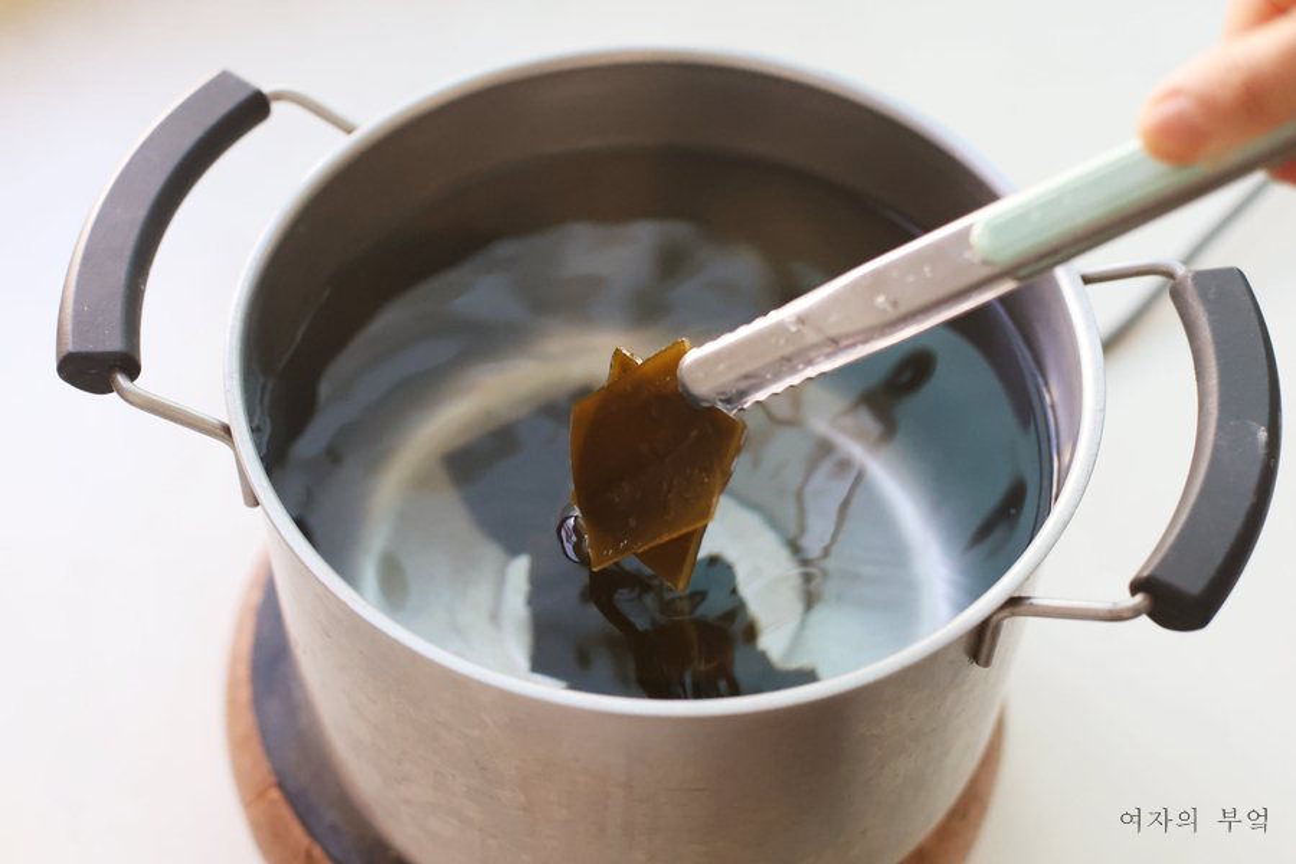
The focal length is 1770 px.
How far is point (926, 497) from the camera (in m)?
0.54
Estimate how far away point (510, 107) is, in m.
0.52
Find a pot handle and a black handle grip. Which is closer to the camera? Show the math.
Pot handle: pixel (140, 236), depth ≈ 43.4 cm
Black handle grip: pixel (1218, 452), depth ≈ 39.4 cm
Depths: 39.4 < 43.4
Answer: black handle grip
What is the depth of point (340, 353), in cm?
55.0
